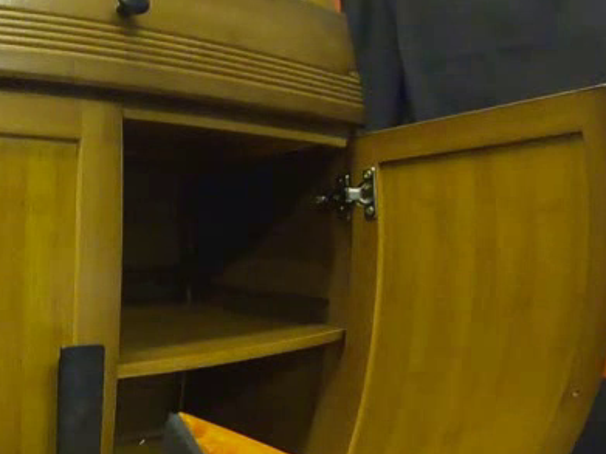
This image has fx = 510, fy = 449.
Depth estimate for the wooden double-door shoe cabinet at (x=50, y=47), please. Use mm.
Maybe 281 millimeters.
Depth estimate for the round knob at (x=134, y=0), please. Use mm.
Maybe 313 millimeters.
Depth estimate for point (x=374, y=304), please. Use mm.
Maybe 479 millimeters.
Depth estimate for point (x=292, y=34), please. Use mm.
Maybe 454 millimeters.
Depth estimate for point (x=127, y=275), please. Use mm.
Maybe 657 millimeters.
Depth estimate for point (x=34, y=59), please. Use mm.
Maybe 272 millimeters.
